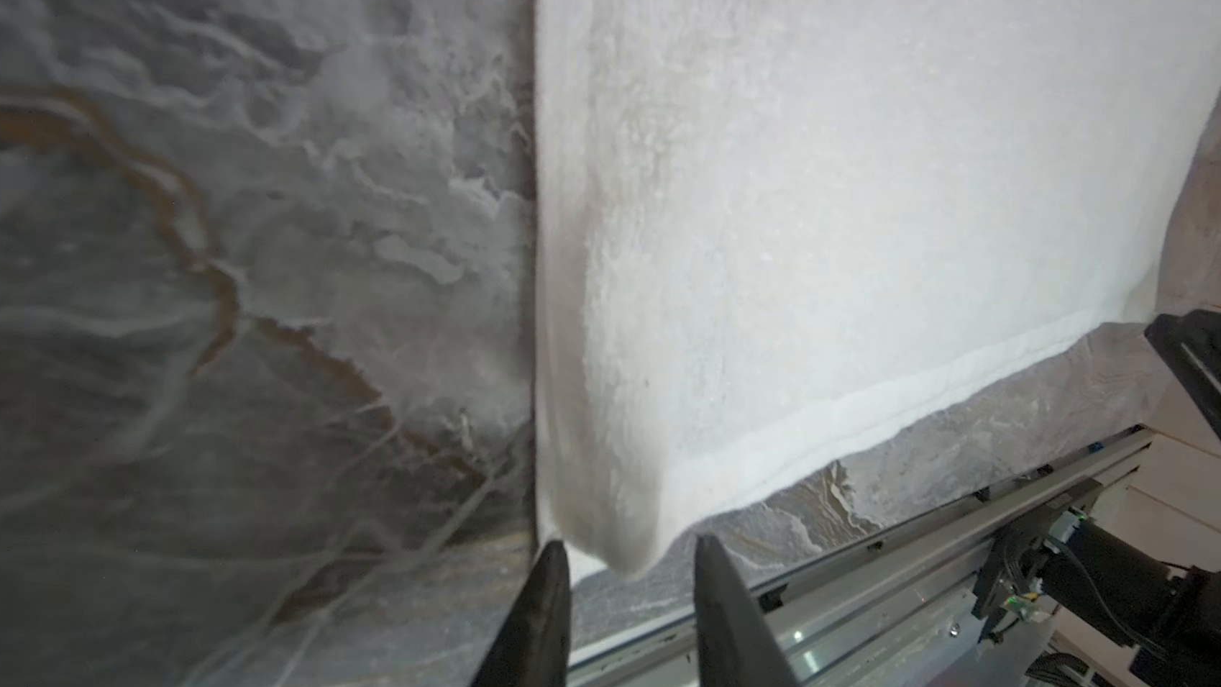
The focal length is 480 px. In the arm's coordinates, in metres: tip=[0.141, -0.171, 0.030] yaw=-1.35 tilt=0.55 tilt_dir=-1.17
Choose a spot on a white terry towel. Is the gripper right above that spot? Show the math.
White terry towel: at (883, 61)
Going straight down, the gripper lands at: (589, 510)
Offset right in the picture ≈ 0.073 m
Offset up in the picture ≈ 0.087 m
Picture right, in the arm's axes = (cos(yaw), sin(yaw)) = (cos(-1.35), sin(-1.35)) = (0.219, -0.976)
Picture up, in the arm's axes = (-sin(yaw), cos(yaw)) = (0.976, 0.219)
Move = offset right × picture right + offset up × picture up = 0.073 × (0.219, -0.976) + 0.087 × (0.976, 0.219) = (0.101, -0.052) m
Target = tip + move = (0.141, -0.171) + (0.101, -0.052) = (0.242, -0.223) m
Length of the move = √(0.101² + (-0.052)²) = 0.114 m
Lined up (within 0.02 m)? 0.114 ≥ 0.02, so no
